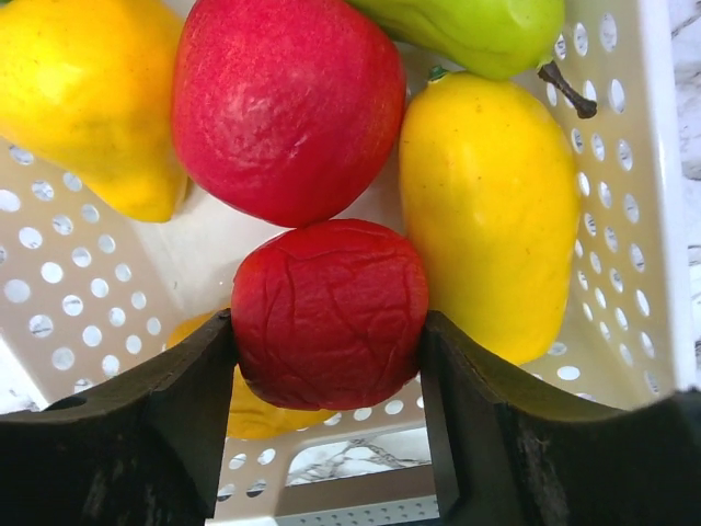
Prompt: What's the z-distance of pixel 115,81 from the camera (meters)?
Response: The camera is 0.128 meters from pixel 115,81.

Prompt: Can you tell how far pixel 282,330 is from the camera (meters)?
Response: 0.120 meters or so.

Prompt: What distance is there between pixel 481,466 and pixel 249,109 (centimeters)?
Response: About 10.0 centimeters, straight-line.

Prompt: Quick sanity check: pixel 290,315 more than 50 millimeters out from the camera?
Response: Yes.

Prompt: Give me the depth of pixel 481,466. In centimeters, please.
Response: Somewhere near 8.4 centimeters.

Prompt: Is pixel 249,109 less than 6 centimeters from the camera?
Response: No.

